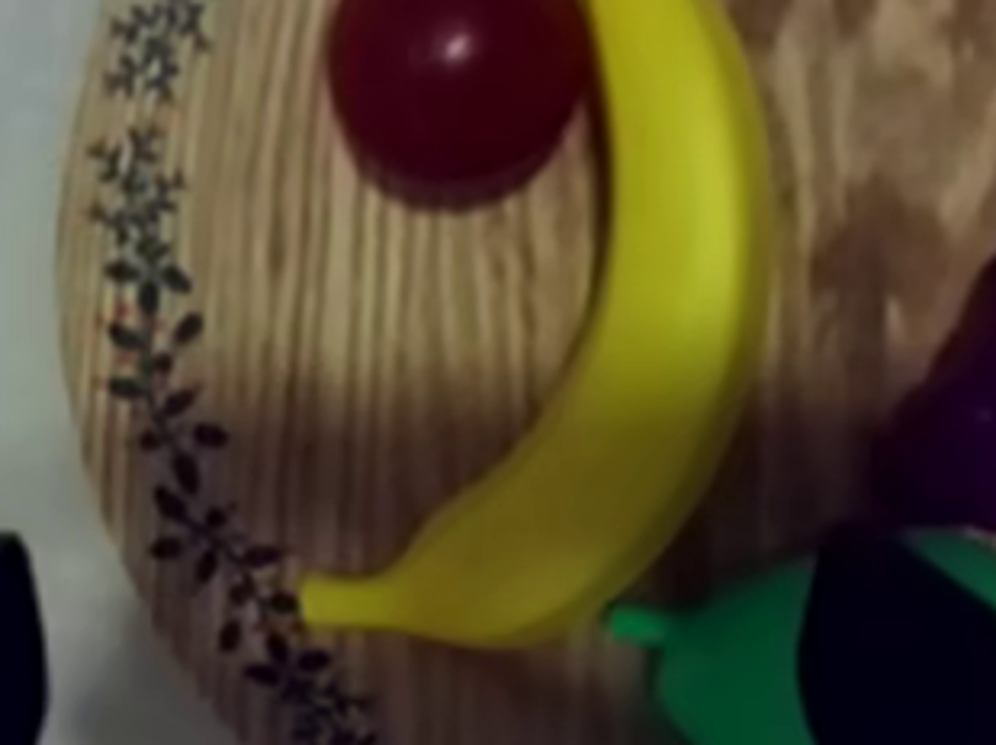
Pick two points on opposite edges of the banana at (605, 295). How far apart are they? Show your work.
Actual size ≈ 13.6 cm
Edge pixels: (461, 643), (723, 15)
Size in the image = √((723 - 461)² + (643 - 15)²) = 680 px
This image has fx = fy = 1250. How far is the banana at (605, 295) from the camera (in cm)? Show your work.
Depth = focal length · actual size / size in the image = 1250 · 13.6 / 680 = 25.0 cm
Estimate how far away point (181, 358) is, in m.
0.274
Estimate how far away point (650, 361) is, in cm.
22.8
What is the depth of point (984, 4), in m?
0.239
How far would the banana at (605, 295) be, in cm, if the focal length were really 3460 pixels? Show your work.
Depth = focal length · actual size / size in the image = 3460 · 13.6 / 680 = 69.2 cm
